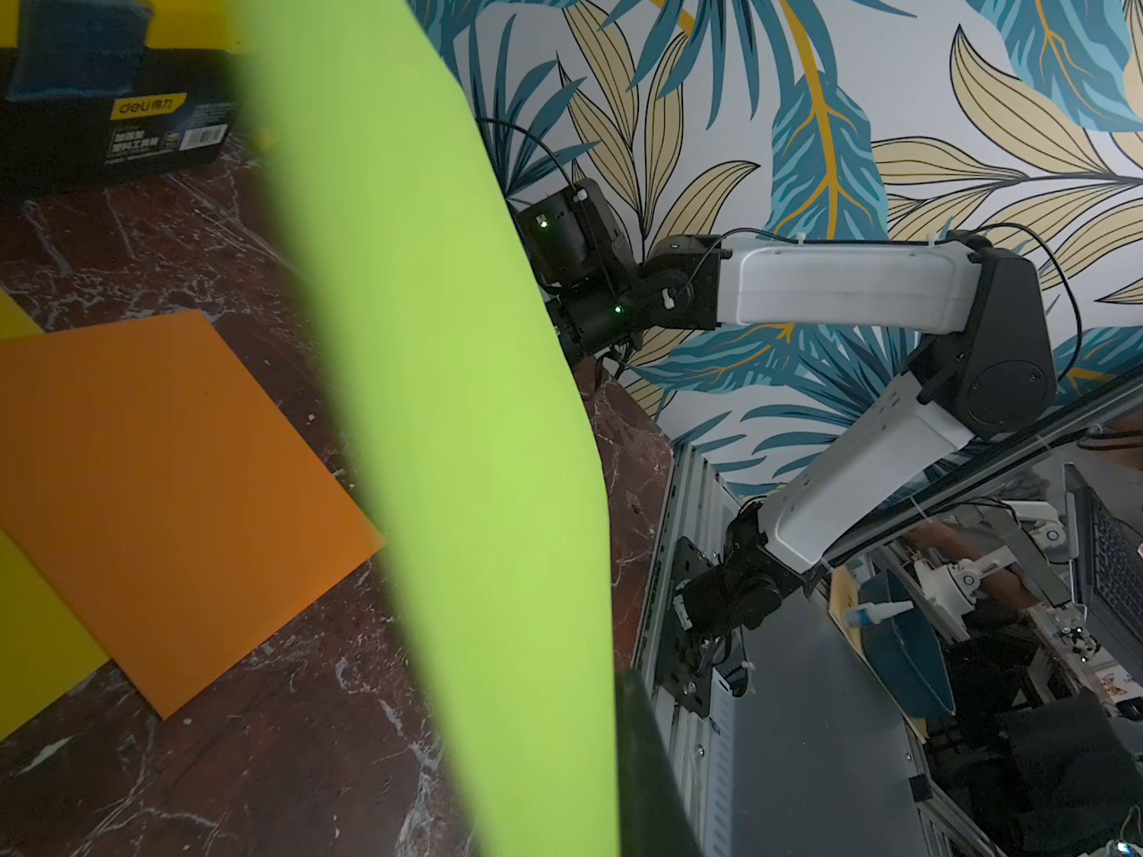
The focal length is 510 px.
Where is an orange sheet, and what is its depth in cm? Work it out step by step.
Pixel: (113, 433)
Edges: (31, 337), (277, 628)
Apparent size = √((277 − 31)² + (628 − 337)²) = 381 px
Real size ≈ 21.1 cm
Depth = focal length × real size ÷ apparent size = 510 × 21.1 ÷ 381 = 28.2 cm
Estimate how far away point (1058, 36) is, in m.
0.55
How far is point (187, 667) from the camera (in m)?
0.26
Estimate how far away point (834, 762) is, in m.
0.63
